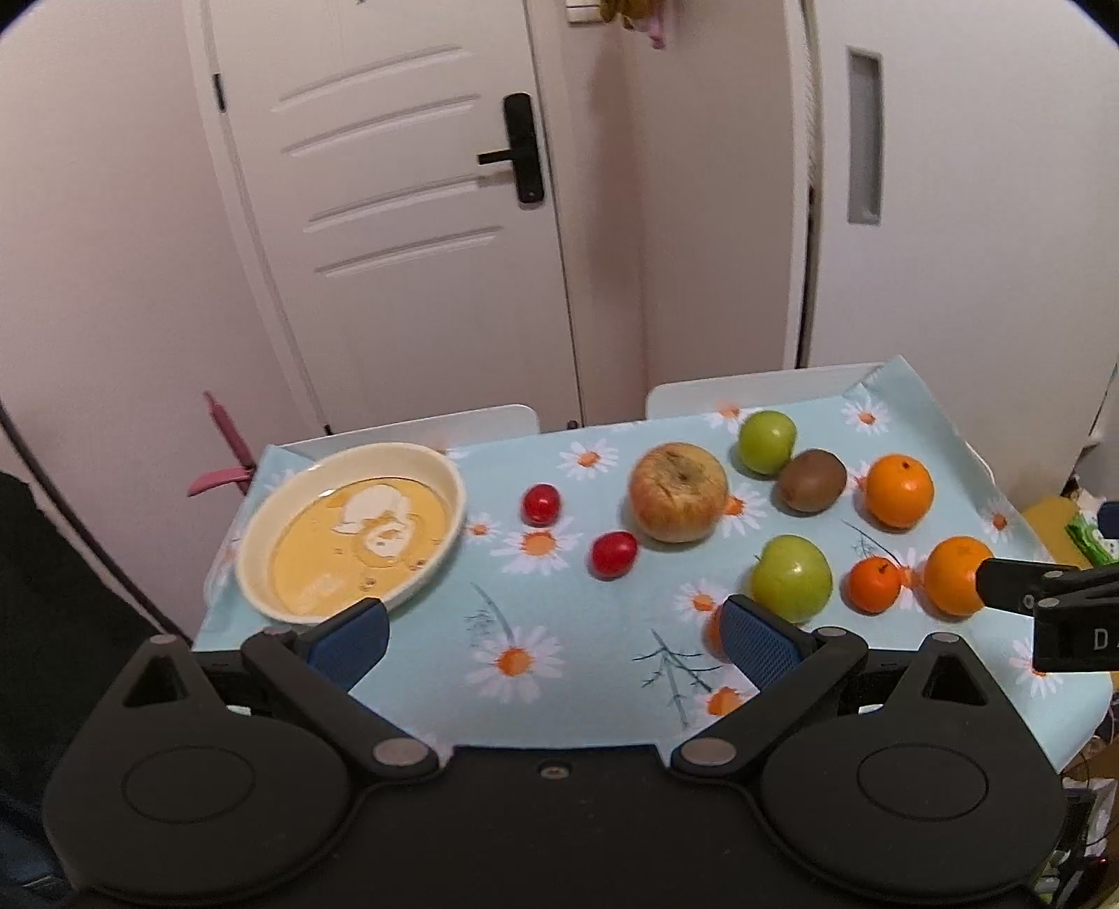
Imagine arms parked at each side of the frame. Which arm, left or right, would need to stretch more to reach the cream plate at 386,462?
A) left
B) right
B) right
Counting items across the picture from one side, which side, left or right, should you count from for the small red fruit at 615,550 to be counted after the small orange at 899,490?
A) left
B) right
B) right
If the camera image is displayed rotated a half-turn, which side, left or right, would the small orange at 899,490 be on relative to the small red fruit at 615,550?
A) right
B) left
B) left
